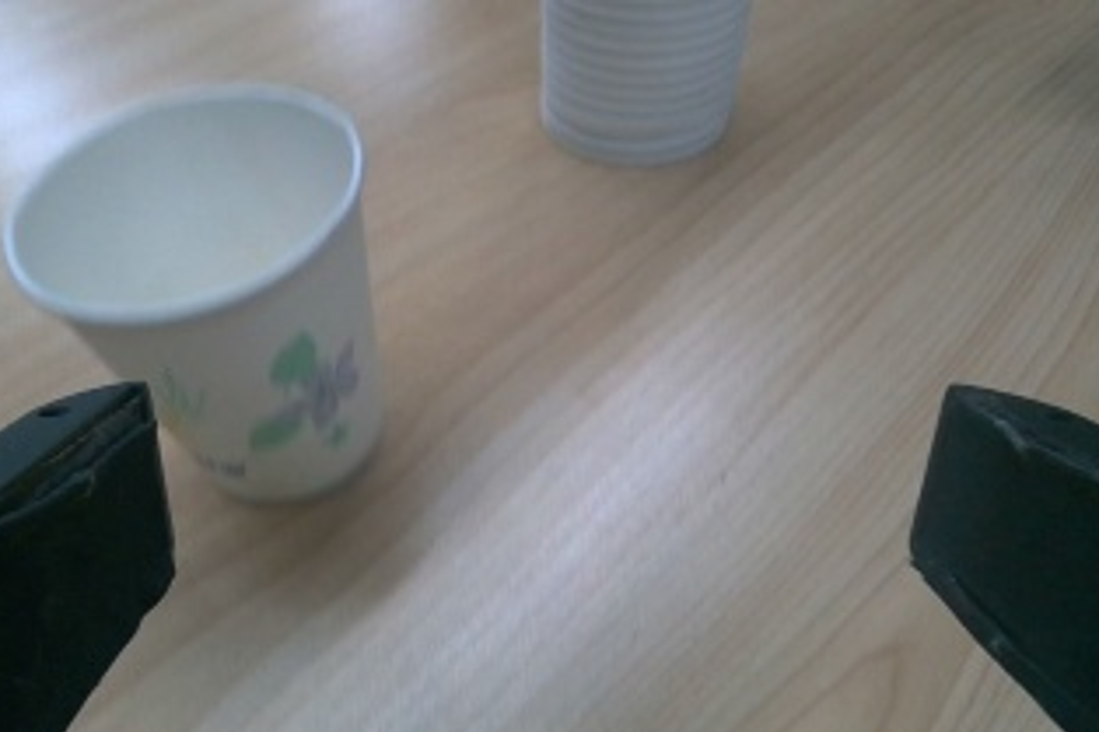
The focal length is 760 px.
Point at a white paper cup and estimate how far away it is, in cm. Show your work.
Pixel: (180, 232)
Edge pixels: (105, 124), (380, 394)
Span in pixels = √((380 - 105)² + (394 - 124)²) = 385 px
True span ≈ 8.6 cm
Depth = focal length · true span / span in pixels = 760 · 8.6 / 385 = 17.0 cm
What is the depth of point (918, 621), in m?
0.17
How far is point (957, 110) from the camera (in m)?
0.29
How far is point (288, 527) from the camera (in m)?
0.20
